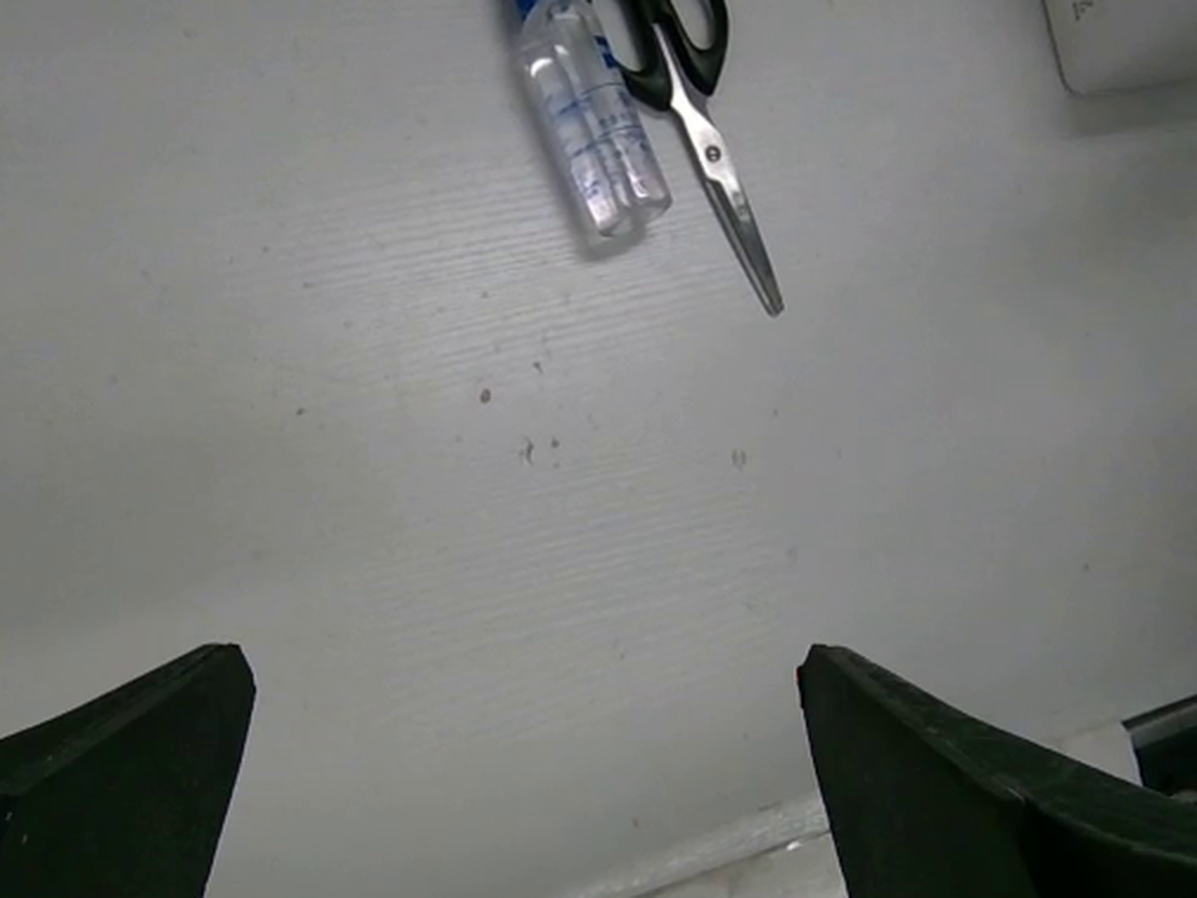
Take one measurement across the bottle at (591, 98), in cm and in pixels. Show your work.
Actual size: about 3.5 cm
Edges: (538, 120), (624, 86)
Size in pixels = sqrt((624 - 538)^2 + (120 - 86)^2) = 92 px
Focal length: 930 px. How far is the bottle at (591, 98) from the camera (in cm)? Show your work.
Distance from the camera = focal length * actual size / size in pixels = 930 * 3.5 / 92 = 35.4 cm
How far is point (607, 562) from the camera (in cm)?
37.1
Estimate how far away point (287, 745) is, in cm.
33.8
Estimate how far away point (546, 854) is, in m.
0.359
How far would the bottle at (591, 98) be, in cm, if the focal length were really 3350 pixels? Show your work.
Distance from the camera = focal length * actual size / size in pixels = 3350 * 3.5 / 92 = 127.4 cm
